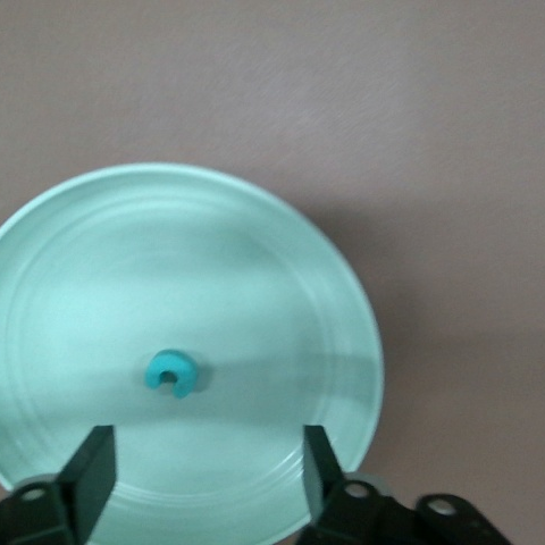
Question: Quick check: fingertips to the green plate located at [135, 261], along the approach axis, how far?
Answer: 4.9 cm from the fingertips.

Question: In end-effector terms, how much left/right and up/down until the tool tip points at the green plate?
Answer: I'd say 3.7 cm to the left and 6.6 cm up.

